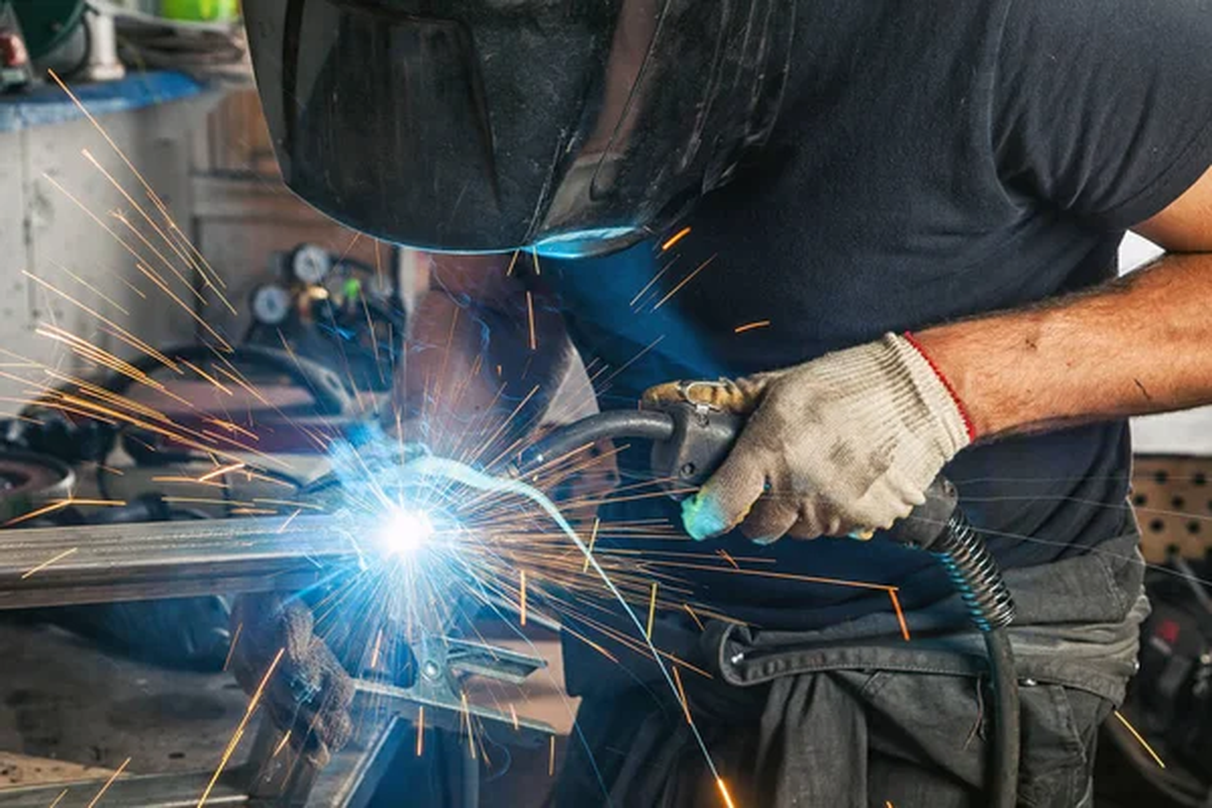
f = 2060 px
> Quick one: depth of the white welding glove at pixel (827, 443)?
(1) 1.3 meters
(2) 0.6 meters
1
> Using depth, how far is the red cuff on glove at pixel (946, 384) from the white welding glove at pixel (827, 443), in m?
0.1 meters
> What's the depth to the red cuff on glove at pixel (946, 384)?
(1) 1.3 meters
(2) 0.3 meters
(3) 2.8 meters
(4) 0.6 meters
1
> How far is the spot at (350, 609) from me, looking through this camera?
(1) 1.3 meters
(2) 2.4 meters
1
